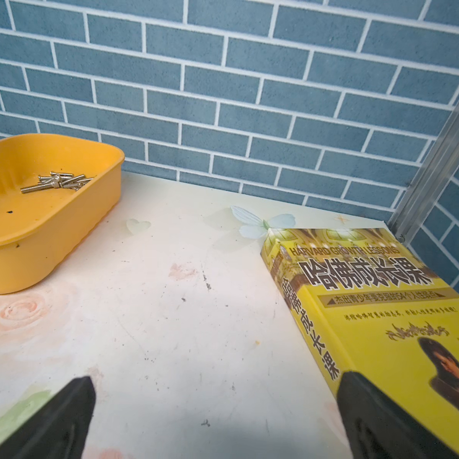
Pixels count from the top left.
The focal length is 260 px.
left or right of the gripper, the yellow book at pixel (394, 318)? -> Right.
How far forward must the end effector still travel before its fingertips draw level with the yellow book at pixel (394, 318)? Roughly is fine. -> 112 millimeters.
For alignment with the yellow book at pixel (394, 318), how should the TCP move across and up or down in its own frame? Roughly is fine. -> Right: 161 millimeters and down: 72 millimeters.
